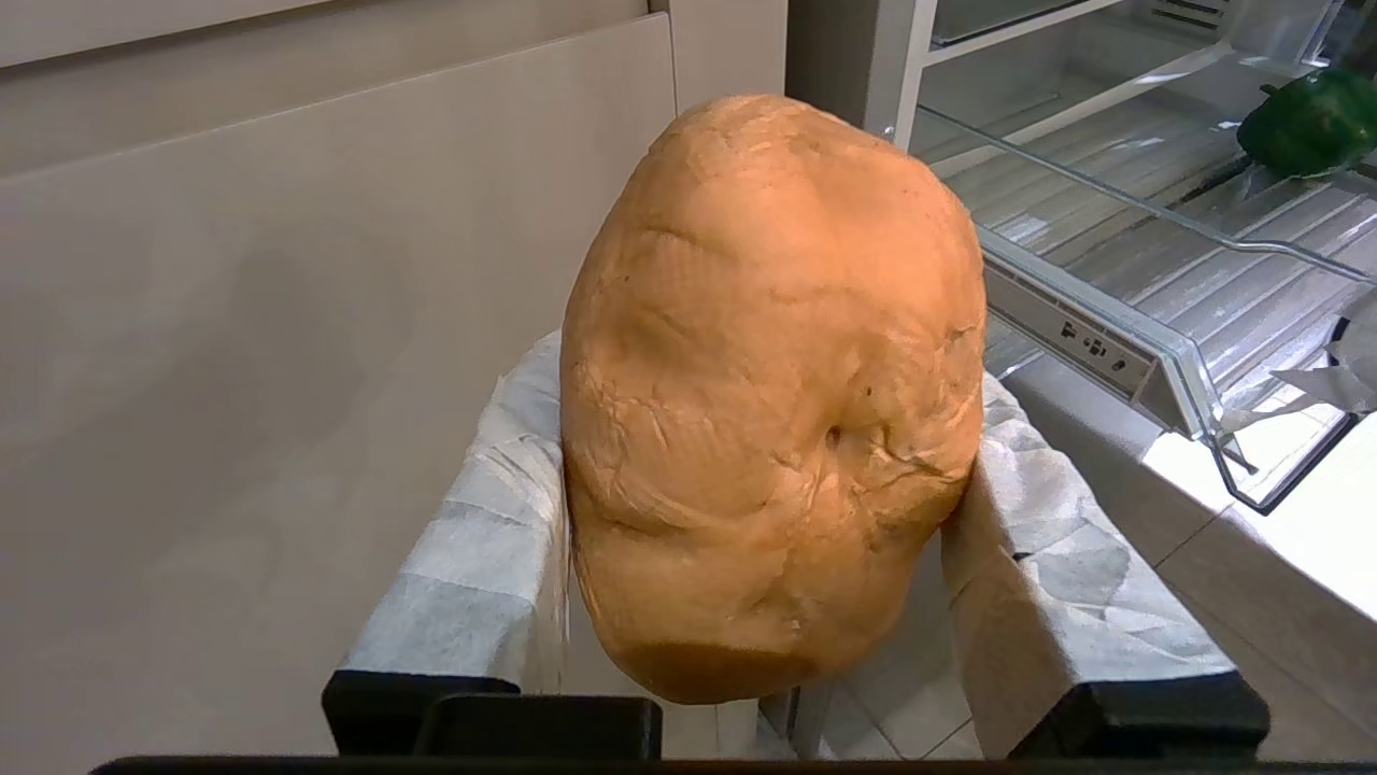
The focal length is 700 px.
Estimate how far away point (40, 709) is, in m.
0.320
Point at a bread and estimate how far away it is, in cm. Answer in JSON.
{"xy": [771, 372], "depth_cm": 10.2}
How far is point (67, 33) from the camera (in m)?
0.213
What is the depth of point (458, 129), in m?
0.291
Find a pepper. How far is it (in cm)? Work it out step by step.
Location: (1307, 132)
Opposite edges: (1307, 75), (1307, 177)
Apparent size = 177 - 75 = 102 px
Physical size ≈ 8.1 cm
Depth = focal length × physical size / apparent size = 700 × 8.1 / 102 = 55.6 cm
